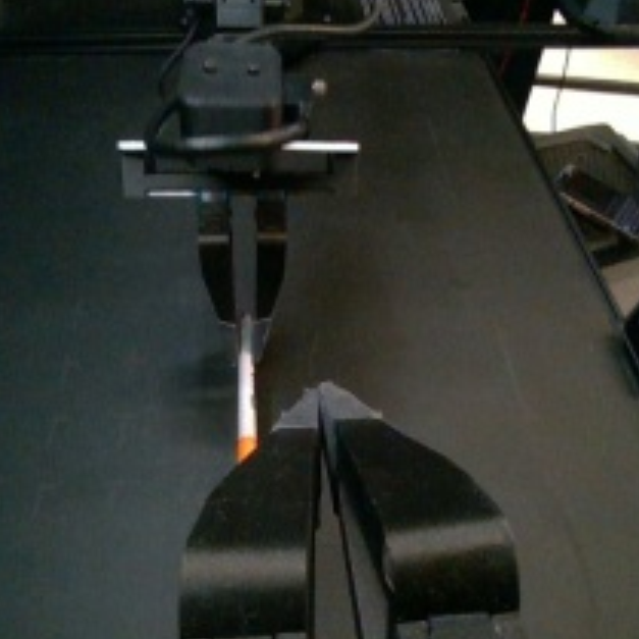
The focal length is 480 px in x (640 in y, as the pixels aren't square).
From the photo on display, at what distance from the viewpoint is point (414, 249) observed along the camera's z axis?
1.520 feet

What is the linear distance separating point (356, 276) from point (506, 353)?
0.14 m

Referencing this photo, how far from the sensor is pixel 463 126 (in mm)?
576

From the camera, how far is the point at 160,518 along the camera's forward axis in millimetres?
314

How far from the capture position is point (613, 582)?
312 mm

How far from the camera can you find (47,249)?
0.43m

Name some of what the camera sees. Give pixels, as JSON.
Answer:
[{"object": "pen", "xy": [246, 398]}]

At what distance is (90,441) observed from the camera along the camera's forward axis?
338mm

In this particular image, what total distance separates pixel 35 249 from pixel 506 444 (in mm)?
424

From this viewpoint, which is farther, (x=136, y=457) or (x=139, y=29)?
(x=139, y=29)

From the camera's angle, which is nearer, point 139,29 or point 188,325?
point 188,325

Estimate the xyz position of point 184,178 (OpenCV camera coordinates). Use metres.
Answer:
(-0.079, -0.062, 0.280)

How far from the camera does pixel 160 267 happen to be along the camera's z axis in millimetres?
428

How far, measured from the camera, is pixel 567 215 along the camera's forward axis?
1.649ft

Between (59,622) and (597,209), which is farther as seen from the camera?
(597,209)

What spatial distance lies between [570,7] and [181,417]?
72.1 cm

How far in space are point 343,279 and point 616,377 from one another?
23.6cm

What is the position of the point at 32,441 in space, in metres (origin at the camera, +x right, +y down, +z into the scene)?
(-0.207, 0.066, 0.336)
